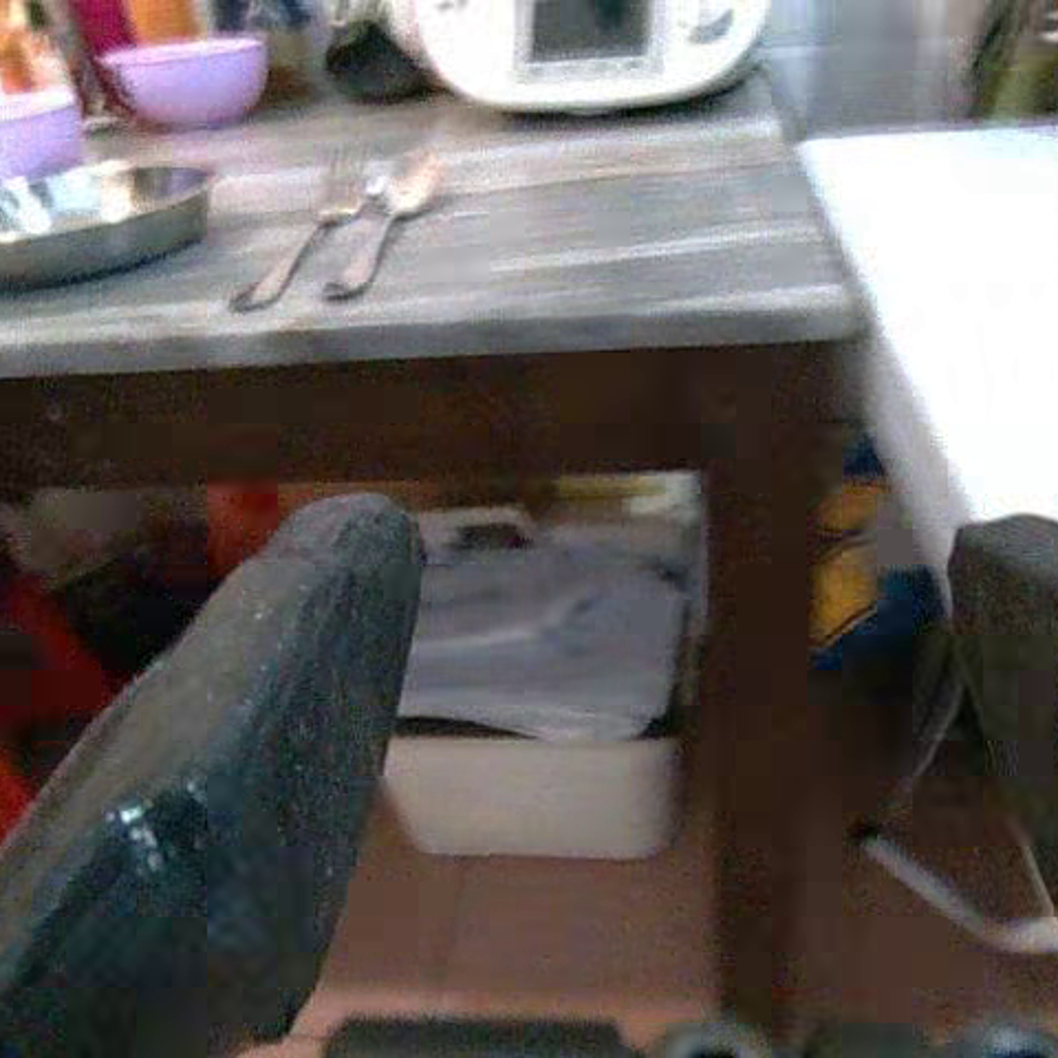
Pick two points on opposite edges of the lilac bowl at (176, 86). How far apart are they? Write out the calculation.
True size ~ 13.0 cm
Endpoints: (117, 94), (266, 75)
Apparent size = sqrt((266 - 117)**2 + (94 - 75)**2) = 150 px
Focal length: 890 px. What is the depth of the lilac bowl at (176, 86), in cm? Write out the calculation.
Distance = focal length * true size / apparent size = 890 * 13.0 / 150 = 77.1 cm
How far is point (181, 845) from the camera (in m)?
0.057
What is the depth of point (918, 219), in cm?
45.7
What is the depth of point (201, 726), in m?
0.061
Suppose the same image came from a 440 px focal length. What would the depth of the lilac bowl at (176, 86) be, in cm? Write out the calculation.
Distance = focal length * true size / apparent size = 440 * 13.0 / 150 = 38.1 cm
